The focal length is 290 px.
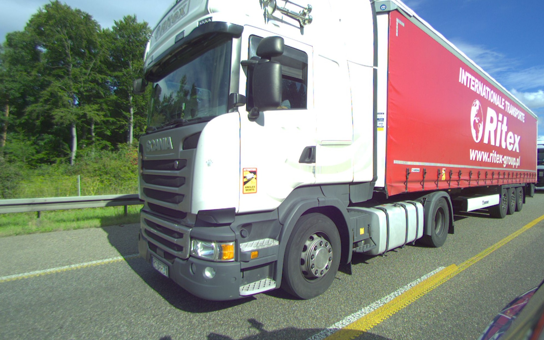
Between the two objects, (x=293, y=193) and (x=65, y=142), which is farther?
(x=65, y=142)

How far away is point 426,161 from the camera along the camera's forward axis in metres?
5.21

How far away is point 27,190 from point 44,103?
1847 inches

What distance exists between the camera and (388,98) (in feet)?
14.4

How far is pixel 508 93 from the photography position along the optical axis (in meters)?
9.07

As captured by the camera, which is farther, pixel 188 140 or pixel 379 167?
pixel 379 167

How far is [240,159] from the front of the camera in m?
2.79

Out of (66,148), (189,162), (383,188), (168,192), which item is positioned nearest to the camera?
(189,162)

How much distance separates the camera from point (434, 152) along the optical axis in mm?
5406

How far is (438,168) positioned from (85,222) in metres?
8.51

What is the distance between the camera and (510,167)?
9.32 meters

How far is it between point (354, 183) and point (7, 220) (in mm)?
9689

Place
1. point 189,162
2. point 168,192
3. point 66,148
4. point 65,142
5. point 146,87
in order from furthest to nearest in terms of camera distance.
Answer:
point 65,142, point 66,148, point 146,87, point 168,192, point 189,162

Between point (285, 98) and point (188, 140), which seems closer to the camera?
point (188, 140)

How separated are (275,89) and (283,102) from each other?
241mm

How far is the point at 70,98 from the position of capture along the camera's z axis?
133 feet

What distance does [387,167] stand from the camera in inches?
173

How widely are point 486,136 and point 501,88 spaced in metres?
2.09

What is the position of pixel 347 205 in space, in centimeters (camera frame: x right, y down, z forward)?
(125, 57, 481)

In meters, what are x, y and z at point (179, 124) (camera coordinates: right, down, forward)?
(-1.07, -0.50, 3.39)

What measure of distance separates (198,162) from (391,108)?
3043mm

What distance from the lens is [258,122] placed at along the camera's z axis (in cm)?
292

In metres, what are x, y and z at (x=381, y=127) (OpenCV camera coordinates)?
(1.65, -0.62, 4.42)
